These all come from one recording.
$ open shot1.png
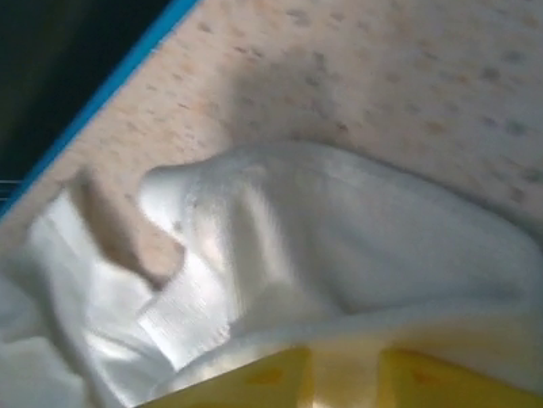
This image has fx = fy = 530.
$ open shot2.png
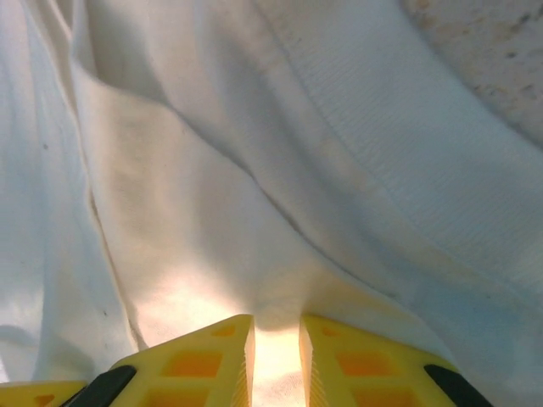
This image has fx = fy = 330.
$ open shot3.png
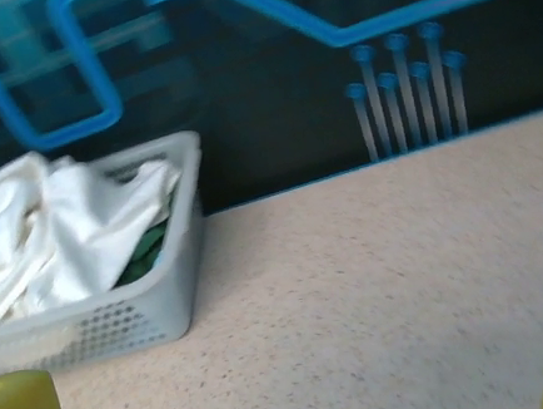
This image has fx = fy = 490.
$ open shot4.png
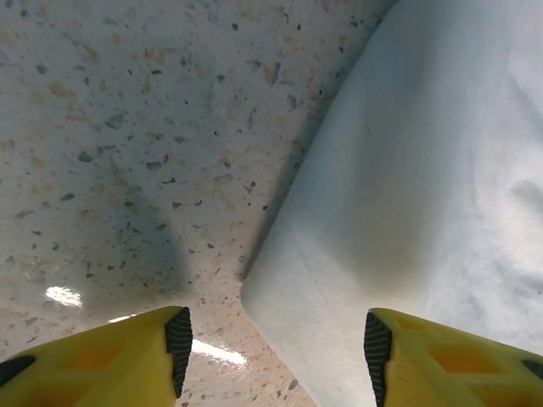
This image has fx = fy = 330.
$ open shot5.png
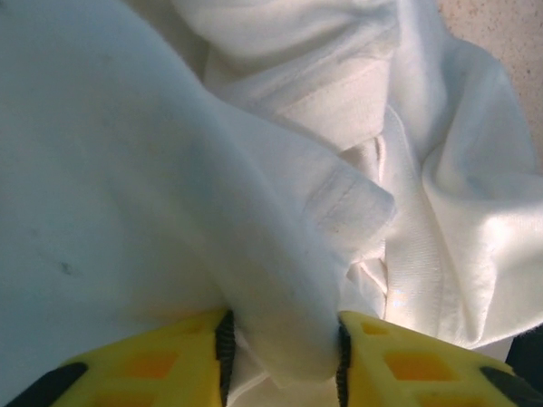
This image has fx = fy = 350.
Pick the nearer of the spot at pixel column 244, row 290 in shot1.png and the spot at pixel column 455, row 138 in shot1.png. Going with the spot at pixel column 455, row 138 in shot1.png.
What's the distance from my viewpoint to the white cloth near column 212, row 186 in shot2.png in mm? About 90 millimetres.
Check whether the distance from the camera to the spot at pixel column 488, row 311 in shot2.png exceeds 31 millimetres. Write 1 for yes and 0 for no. 1
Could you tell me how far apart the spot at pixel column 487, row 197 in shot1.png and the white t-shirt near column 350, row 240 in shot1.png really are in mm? The distance is about 26 millimetres.
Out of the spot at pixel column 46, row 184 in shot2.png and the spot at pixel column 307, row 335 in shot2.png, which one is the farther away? Farther: the spot at pixel column 46, row 184 in shot2.png
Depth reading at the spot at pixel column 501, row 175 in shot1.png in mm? Looks like 77 millimetres.
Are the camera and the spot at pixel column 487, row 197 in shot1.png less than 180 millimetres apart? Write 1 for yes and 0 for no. 1
